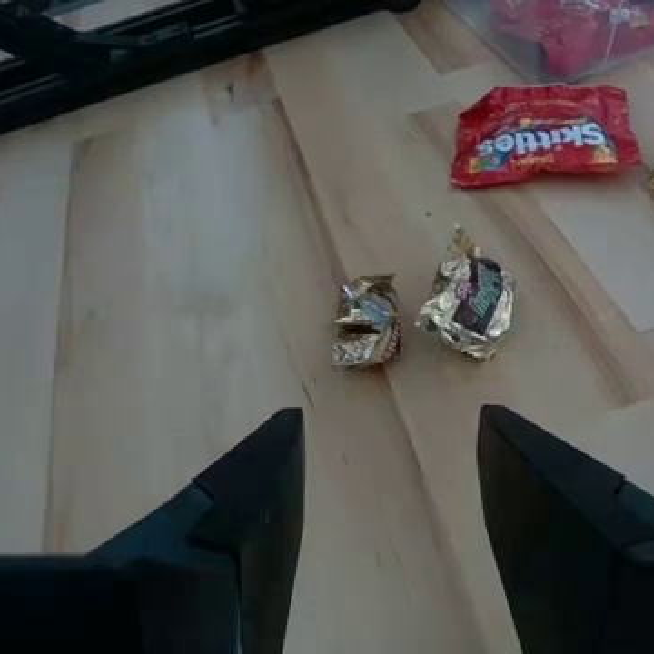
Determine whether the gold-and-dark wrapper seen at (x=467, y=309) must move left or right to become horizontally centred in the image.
left
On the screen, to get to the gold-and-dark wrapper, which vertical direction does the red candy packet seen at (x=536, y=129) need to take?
down
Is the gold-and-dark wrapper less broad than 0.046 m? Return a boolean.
true
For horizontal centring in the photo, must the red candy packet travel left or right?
left
